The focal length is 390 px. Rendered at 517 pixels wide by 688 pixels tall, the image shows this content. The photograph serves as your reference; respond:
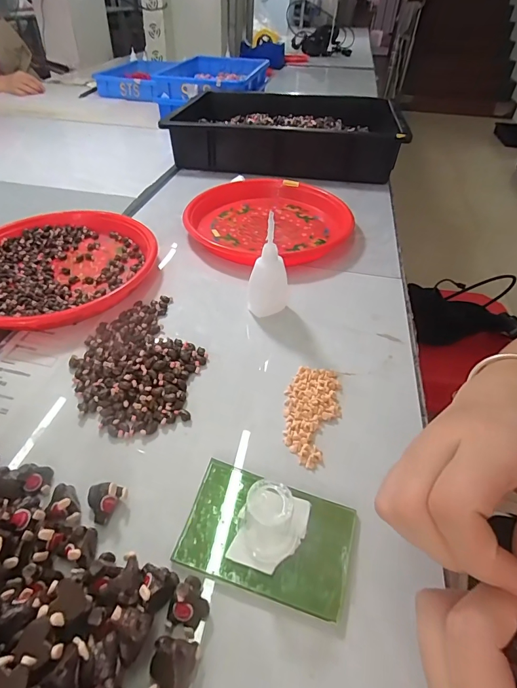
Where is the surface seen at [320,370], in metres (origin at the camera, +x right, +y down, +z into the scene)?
(0.057, 0.022, 0.366)

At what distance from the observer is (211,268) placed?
0.486 meters

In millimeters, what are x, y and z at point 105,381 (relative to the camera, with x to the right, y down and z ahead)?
(-135, 32, 340)

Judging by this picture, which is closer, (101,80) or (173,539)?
(173,539)

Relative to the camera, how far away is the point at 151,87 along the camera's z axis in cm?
103.5

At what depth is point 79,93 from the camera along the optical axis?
1.107 meters

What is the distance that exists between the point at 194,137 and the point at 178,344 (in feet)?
1.572

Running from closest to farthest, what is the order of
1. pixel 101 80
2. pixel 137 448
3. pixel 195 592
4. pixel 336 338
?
pixel 195 592 < pixel 137 448 < pixel 336 338 < pixel 101 80

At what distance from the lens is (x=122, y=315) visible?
406 millimetres

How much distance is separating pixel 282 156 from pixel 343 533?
2.081ft

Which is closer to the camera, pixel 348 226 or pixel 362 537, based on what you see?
pixel 362 537

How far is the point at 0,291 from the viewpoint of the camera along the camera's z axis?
421mm

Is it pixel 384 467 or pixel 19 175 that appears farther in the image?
pixel 19 175

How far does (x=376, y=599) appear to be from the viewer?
247 millimetres

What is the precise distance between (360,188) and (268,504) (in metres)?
0.598

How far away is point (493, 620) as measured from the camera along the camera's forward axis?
0.538ft

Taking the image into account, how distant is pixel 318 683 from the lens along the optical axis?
0.226 metres

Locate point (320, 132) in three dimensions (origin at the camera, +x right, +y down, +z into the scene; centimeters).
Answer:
(10.6, -36.1, 61.8)

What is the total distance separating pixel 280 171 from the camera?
0.731 meters

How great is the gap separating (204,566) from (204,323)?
0.226 metres

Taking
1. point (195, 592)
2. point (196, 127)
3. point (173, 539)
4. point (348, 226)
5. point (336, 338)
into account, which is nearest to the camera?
point (195, 592)
